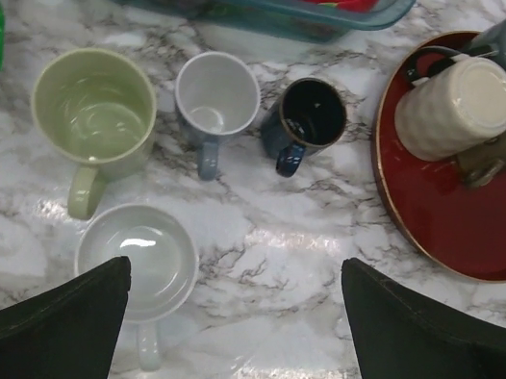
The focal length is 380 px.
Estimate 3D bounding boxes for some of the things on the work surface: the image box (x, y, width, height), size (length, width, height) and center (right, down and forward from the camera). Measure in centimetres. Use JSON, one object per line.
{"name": "light green mug", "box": [31, 48, 126, 171], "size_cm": [11.5, 8.6, 8.8], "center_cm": [-12.1, -4.0, 32.0]}
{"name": "white and blue mug", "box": [175, 52, 86, 129], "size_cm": [9.3, 6.8, 8.7], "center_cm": [-4.4, -6.0, 34.4]}
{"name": "dark blue mug", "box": [261, 78, 85, 99], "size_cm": [8.4, 6.4, 8.1], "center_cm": [3.7, -5.5, 36.8]}

